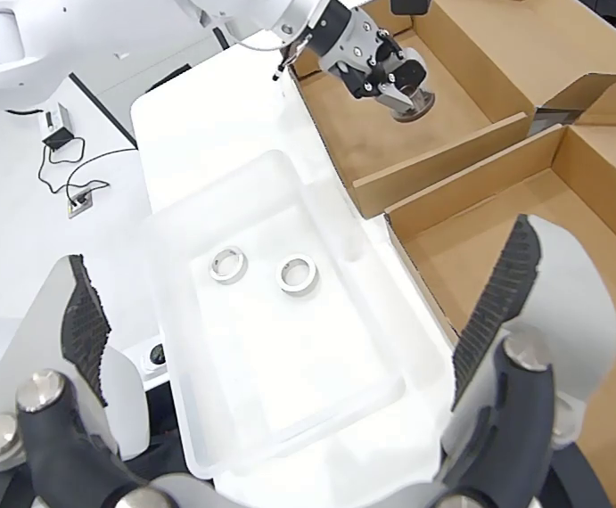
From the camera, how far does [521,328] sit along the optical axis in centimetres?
7.9

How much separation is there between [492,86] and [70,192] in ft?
6.262

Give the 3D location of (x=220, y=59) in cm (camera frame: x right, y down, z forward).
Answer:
(-17.0, -36.5, 78.3)

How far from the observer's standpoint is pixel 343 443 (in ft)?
1.398

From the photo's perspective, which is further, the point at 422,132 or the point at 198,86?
the point at 198,86

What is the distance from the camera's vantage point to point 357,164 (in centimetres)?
57.3

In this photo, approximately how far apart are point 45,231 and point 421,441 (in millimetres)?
1924

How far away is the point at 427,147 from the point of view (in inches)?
21.71

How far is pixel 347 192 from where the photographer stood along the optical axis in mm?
557

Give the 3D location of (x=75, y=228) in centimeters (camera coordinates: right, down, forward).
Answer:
(-98.9, -10.7, 179.3)

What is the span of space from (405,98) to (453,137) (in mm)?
106

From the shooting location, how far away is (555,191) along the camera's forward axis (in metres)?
0.476

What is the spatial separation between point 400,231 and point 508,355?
41.3 cm

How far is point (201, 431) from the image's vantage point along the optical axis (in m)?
0.423

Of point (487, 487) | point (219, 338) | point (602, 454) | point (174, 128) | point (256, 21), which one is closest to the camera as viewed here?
point (487, 487)

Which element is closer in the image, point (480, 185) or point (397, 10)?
point (397, 10)

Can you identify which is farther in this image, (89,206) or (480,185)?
(89,206)

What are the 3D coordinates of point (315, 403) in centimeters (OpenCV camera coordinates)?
(0.4, 15.4, 45.1)

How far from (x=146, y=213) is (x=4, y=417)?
173.5 centimetres

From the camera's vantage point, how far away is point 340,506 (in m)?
0.402

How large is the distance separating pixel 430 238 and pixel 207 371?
0.298 meters

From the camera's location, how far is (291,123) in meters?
0.648

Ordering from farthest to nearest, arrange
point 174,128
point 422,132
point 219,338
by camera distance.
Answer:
point 174,128 → point 422,132 → point 219,338
